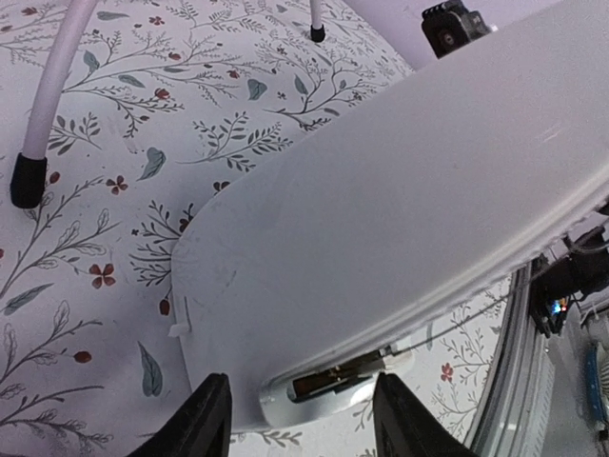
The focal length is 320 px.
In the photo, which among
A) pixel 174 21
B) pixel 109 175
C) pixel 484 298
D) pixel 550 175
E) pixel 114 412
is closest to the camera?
pixel 550 175

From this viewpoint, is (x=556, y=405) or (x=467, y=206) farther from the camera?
(x=556, y=405)

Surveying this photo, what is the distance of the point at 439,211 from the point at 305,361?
5.9 cm

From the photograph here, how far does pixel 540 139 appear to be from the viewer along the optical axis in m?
0.073

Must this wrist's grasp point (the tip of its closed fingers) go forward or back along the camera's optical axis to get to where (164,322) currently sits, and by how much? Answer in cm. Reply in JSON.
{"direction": "forward", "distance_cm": 5.4}

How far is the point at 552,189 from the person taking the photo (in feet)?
0.227

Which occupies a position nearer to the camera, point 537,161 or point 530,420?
point 537,161

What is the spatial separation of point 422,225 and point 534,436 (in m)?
0.399

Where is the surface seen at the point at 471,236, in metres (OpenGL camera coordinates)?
(0.045, -0.003, -0.079)

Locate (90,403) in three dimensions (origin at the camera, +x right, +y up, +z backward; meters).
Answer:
(-0.095, -0.080, -0.110)

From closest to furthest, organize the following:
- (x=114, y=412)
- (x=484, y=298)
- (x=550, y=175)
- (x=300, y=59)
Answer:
1. (x=550, y=175)
2. (x=114, y=412)
3. (x=484, y=298)
4. (x=300, y=59)

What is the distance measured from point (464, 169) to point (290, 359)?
7.7cm

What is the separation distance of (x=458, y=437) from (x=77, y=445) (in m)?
0.268

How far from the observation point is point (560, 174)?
0.068m

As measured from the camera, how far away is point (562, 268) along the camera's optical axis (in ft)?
1.318

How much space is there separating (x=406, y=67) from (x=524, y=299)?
46.5 centimetres

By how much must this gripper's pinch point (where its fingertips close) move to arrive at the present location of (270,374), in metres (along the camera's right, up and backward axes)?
(-0.011, 0.003, -0.005)

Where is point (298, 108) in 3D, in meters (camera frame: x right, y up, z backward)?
(-0.003, 0.109, -0.292)

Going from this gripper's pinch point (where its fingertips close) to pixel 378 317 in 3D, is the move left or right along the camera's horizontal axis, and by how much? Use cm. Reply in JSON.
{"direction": "right", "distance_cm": 2.0}

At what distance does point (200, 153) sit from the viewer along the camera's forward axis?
0.207m

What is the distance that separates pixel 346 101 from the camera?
349mm

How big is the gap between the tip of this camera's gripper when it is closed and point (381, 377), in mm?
25

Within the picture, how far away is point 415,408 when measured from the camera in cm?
6.9

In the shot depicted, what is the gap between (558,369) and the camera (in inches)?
14.51

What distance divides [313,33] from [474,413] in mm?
466

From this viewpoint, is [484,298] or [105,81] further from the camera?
[484,298]

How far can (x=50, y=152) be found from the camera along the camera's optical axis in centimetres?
14.8
